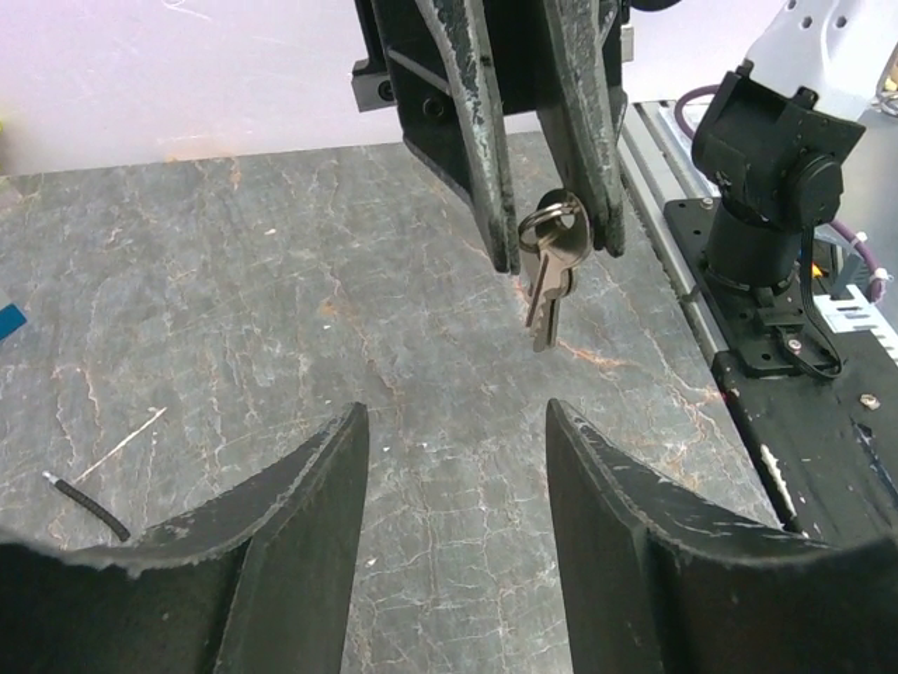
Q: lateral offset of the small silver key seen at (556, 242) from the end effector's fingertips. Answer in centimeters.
1.9 cm right.
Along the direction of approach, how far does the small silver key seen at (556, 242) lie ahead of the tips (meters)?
0.006 m.
